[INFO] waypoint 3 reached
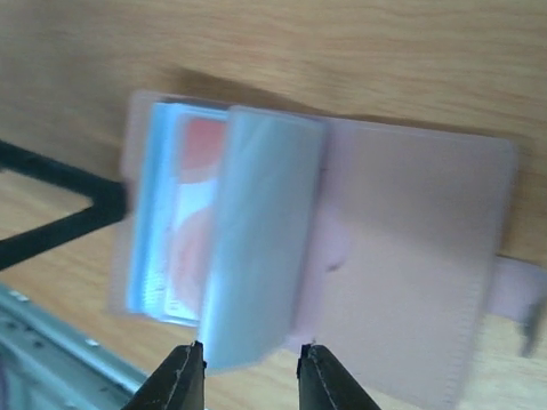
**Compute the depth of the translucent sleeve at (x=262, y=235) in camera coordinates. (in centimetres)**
~16.7 centimeters

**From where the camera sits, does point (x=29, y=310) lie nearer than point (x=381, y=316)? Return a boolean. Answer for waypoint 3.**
False

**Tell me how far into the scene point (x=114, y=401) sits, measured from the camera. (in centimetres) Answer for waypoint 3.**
~26.2 centimeters

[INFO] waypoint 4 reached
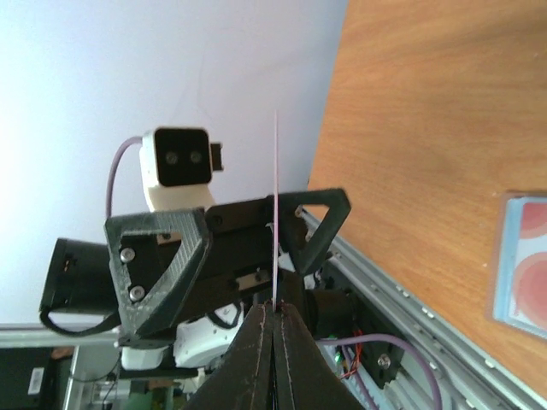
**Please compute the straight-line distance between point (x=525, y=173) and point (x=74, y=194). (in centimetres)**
~64.4 centimeters

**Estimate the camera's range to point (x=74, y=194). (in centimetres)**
~59.5 centimeters

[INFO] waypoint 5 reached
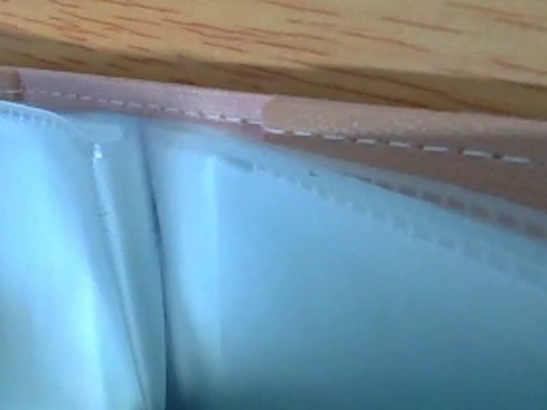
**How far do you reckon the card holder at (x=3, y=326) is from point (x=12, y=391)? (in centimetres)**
~1.0 centimeters

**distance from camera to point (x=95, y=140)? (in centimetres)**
~8.1 centimeters

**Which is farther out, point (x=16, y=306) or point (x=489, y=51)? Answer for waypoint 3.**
Point (x=16, y=306)

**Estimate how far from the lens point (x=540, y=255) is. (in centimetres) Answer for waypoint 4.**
~22.8 centimeters

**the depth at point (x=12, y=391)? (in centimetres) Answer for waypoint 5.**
~10.3 centimeters

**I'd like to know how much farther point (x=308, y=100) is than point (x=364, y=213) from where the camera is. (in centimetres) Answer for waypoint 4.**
~20.5 centimeters

